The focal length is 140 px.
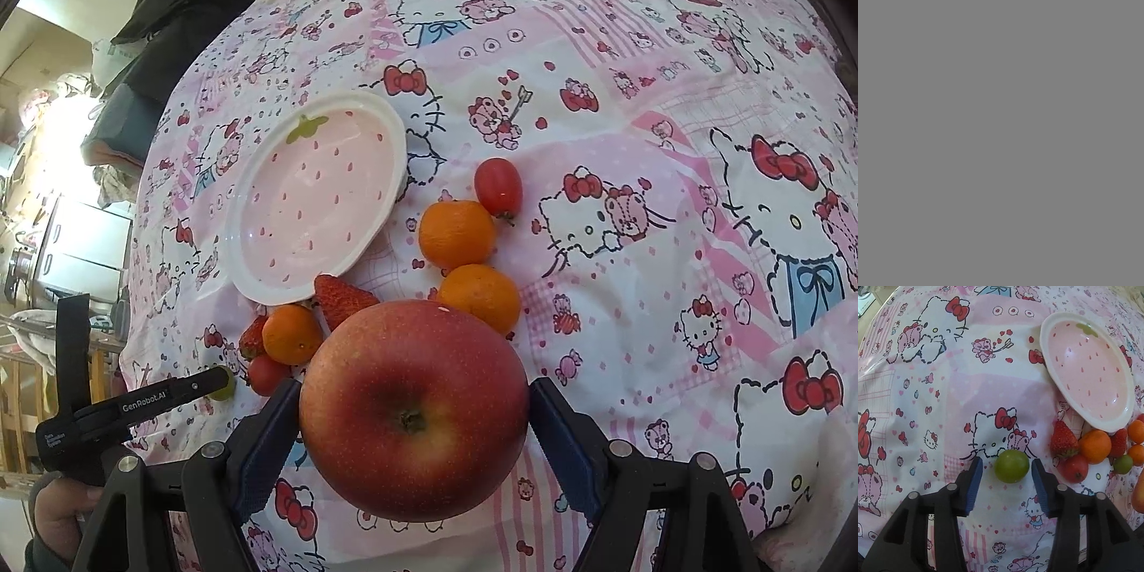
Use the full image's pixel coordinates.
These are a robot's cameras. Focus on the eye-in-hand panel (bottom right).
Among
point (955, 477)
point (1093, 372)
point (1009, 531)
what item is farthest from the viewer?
point (1093, 372)

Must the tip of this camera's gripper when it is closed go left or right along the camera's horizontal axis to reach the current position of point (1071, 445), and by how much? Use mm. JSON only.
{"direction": "right", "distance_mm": 66}

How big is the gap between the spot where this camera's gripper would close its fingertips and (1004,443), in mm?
19

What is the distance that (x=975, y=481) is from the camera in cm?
9.3

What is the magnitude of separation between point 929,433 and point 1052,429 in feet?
0.439

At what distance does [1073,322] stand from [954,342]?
18.8 centimetres

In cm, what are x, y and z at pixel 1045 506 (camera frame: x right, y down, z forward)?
(2.7, 4.8, 7.1)

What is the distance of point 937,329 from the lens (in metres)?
0.128

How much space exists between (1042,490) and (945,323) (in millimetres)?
215

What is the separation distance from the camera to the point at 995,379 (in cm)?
12.4

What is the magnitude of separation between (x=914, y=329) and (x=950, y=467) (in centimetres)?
18.6

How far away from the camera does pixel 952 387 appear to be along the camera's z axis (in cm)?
11.8

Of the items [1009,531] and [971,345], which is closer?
[1009,531]

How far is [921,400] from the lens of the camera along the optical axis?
0.117m

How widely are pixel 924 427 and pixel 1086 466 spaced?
0.573ft

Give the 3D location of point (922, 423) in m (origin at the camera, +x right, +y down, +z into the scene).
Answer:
(-0.079, -0.005, 0.121)

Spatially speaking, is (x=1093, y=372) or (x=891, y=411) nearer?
(x=891, y=411)

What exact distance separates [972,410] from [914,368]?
0.260ft

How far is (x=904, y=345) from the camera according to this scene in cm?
11.7

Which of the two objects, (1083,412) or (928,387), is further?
(1083,412)

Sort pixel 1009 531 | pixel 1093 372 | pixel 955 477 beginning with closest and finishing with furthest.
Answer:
pixel 1009 531 < pixel 955 477 < pixel 1093 372

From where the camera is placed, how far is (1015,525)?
0.356 ft

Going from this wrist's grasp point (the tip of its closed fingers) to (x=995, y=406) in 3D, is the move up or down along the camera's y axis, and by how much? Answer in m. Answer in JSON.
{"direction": "up", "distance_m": 0.053}

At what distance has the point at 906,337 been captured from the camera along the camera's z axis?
4.58 inches

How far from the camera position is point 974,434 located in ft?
0.401

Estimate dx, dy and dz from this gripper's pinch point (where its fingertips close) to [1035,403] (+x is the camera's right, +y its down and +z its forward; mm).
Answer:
(31, -60, 5)

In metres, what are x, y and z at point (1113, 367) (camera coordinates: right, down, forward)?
(0.207, -0.113, 0.166)
